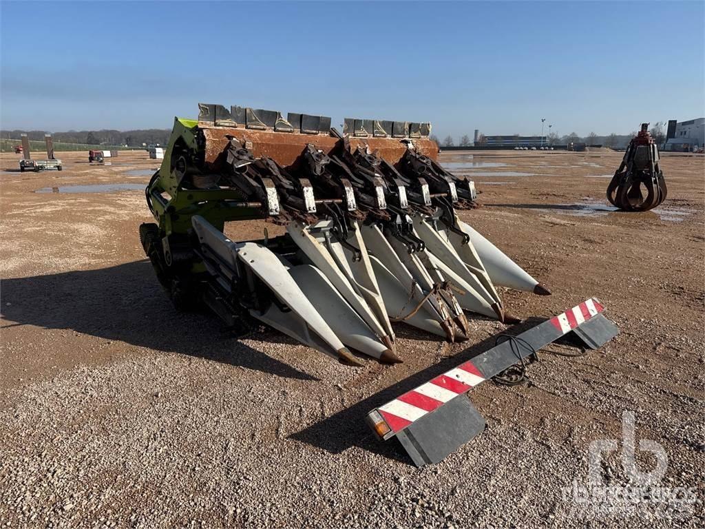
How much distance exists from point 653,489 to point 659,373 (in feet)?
5.19

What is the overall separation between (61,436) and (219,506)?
4.43 feet

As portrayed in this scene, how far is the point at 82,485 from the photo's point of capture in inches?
102

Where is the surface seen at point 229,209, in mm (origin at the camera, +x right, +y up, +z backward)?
(-1455, 648, -5488)

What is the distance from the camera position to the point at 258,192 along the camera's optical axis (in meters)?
4.03

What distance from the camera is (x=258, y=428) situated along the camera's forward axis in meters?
3.12

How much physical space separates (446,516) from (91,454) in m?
2.14

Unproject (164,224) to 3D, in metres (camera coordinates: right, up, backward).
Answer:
(-2.16, 0.45, -5.32)

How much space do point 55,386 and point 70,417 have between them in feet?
1.94

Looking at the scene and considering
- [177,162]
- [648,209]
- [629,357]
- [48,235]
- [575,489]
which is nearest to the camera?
[575,489]

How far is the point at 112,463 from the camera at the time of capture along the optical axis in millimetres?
2775

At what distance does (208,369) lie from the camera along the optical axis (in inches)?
155

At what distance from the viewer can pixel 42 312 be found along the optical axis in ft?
17.4

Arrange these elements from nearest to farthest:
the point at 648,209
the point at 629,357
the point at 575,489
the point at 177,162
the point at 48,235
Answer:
the point at 575,489 → the point at 629,357 → the point at 177,162 → the point at 48,235 → the point at 648,209

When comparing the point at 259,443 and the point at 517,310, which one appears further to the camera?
the point at 517,310

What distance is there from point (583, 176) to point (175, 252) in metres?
24.3

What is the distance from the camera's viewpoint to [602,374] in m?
3.82

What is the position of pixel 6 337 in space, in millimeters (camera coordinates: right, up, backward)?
(-3458, -733, -4633)

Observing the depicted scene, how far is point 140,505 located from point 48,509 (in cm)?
47

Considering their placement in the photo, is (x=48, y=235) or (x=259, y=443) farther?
(x=48, y=235)

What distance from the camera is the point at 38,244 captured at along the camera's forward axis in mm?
8617

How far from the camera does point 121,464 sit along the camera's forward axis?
2.77m
